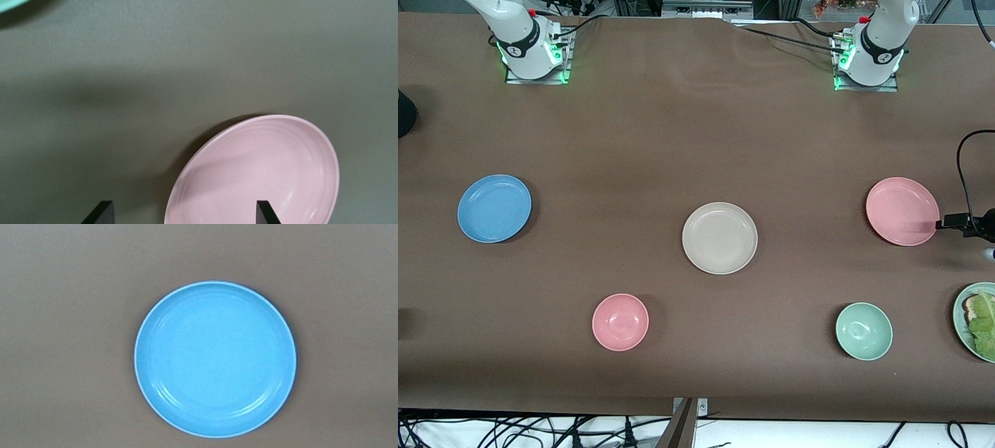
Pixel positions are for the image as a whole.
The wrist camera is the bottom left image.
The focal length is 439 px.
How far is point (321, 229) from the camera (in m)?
0.522
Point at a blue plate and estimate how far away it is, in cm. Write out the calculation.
Position in the image: (216, 359)
Opposite edges: (133, 359), (296, 359)
Span in pixels = 296 - 133 = 163 px
Actual span ≈ 20.2 cm
Distance = focal length × actual span / span in pixels = 439 × 20.2 / 163 = 54.4 cm
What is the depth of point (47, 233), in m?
0.536
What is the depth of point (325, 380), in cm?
56.3
